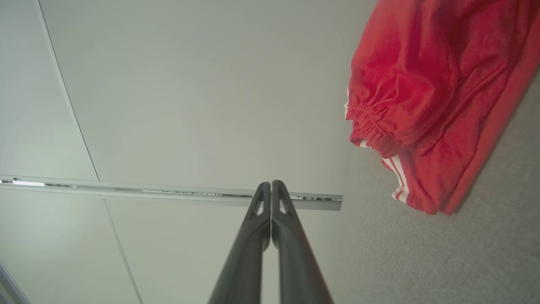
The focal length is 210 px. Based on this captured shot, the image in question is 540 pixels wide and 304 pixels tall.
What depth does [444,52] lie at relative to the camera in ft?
0.55

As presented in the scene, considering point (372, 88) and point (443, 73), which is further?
point (372, 88)

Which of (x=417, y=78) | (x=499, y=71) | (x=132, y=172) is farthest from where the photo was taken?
(x=132, y=172)

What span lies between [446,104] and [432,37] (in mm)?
59

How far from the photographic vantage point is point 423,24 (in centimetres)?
17.6

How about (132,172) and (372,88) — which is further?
(132,172)

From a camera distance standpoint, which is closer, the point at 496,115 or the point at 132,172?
the point at 496,115

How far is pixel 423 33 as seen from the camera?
0.18m

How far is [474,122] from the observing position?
17.0 cm

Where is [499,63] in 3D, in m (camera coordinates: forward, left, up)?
(0.147, -0.173, 0.080)

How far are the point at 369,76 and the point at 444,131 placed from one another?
119mm

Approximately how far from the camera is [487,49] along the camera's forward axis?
0.15 metres

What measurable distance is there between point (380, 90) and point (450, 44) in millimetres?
80

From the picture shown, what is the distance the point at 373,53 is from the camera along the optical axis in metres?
0.25

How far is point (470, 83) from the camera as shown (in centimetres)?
16.7

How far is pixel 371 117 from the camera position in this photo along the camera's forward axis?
0.23 metres

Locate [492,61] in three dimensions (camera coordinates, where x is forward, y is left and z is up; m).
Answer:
(0.151, -0.171, 0.084)

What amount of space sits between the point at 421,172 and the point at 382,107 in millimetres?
80

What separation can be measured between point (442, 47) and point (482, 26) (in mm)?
27

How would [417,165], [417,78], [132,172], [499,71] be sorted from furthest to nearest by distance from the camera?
[132,172]
[417,165]
[417,78]
[499,71]

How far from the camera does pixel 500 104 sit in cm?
15.3

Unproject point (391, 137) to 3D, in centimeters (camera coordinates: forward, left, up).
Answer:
(21.2, -12.4, 3.2)

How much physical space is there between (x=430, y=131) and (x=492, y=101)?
2.06 inches
